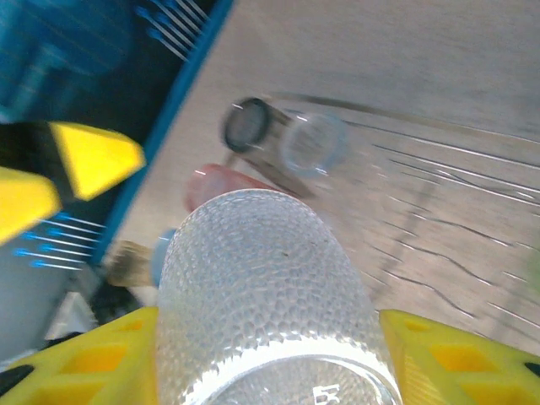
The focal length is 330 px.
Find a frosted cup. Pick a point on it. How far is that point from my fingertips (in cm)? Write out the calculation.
Where the fingertips would meet: pixel (276, 328), depth ≈ 9.3 cm
Frosted cup: pixel (268, 321), depth ≈ 6.8 cm
Ahead = object depth - fingertip depth = 6.8 - 9.3 = -2.5 cm
Right of the fingertips ≈ -0.2 cm
Down from the fingertips ≈ -1.1 cm
Straight-line distance = √(ahead² + right² + down²) = √((-2.5)² + (-0.2)² + (-1.1)²) = 2.7 cm
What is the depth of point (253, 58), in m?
0.626
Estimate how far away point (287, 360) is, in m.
0.064
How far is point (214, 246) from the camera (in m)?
0.091
